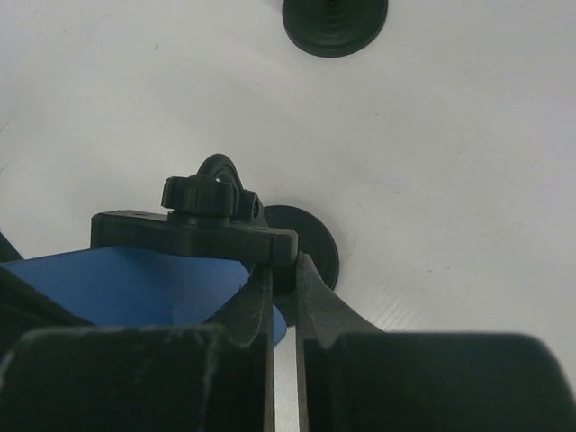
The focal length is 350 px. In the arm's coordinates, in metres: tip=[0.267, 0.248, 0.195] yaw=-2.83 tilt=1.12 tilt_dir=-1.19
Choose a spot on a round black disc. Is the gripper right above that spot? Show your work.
Round black disc: at (335, 22)
Where the gripper would land: (285, 262)
Gap right in the picture ≈ 0.026 m
Gap up in the picture ≈ 0.263 m
Picture right, in the arm's axes = (cos(yaw), sin(yaw)) = (cos(-2.83), sin(-2.83)) = (-0.952, -0.307)
Picture up, in the arm's axes = (-sin(yaw), cos(yaw)) = (0.307, -0.952)
Move = gap right × picture right + gap up × picture up = 0.026 × (-0.952, -0.307) + 0.263 × (0.307, -0.952) = (0.056, -0.258) m
Target = tip + move = (0.267, 0.248) + (0.056, -0.258) = (0.323, -0.010) m
Length of the move = √(0.056² + (-0.258)²) = 0.264 m
Lined up (within 0.02 m)? 0.264 ≥ 0.02, so no
